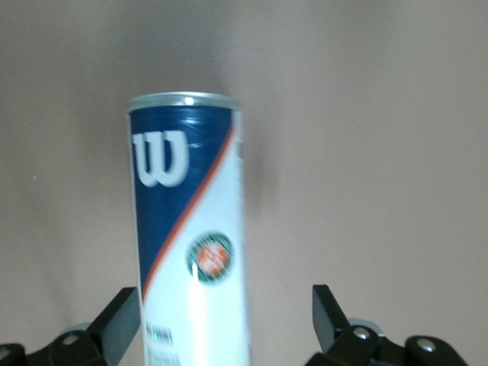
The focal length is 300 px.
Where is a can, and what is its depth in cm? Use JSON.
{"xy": [184, 133], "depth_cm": 13.1}
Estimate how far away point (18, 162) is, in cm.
21.8
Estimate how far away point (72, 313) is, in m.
0.23
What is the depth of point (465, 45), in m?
0.26
